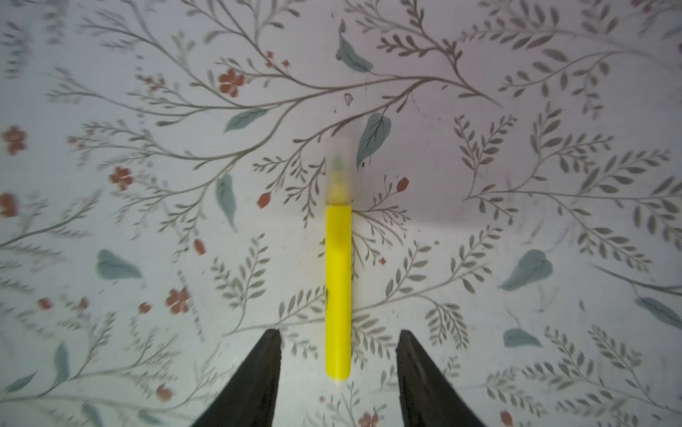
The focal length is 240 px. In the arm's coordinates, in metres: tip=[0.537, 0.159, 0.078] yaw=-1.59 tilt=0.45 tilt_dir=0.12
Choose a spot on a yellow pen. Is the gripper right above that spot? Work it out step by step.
Yellow pen: pixel (339, 183)
Going straight down, the gripper lands at: (340, 302)
Offset right in the image ≈ 0.000 m
Offset up in the image ≈ 0.063 m
Image right, in the arm's axes = (cos(yaw), sin(yaw)) = (cos(-1.59), sin(-1.59)) = (-0.019, -1.000)
Image up, in the arm's axes = (-sin(yaw), cos(yaw)) = (1.000, -0.019)
Move = offset right × image right + offset up × image up = 0.000 × (-0.019, -1.000) + 0.063 × (1.000, -0.019) = (0.063, -0.001) m
Goal = tip + move = (0.537, 0.159) + (0.063, -0.001) = (0.600, 0.158) m
Distance to move = √(0.063² + (-0.001)²) = 0.063 m
Lined up (within 0.02 m)? 0.063 ≥ 0.02, so no
